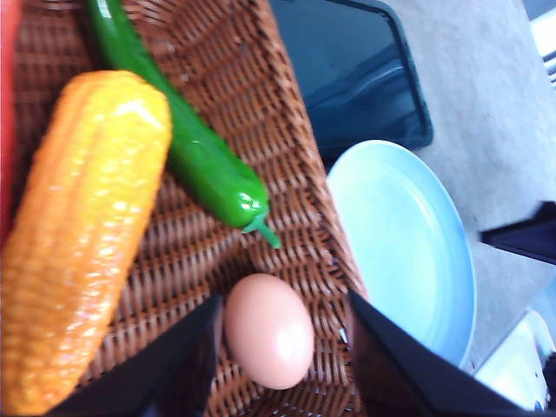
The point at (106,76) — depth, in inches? Roughly 6.4 in.
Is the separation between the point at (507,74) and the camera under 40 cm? No.
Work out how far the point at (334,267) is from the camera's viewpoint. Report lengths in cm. Roughly 22.1 cm.
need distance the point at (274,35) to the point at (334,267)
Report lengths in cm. Roughly 13.6 cm.
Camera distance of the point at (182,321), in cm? Roughly 10.6 cm.
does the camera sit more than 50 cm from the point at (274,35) No.
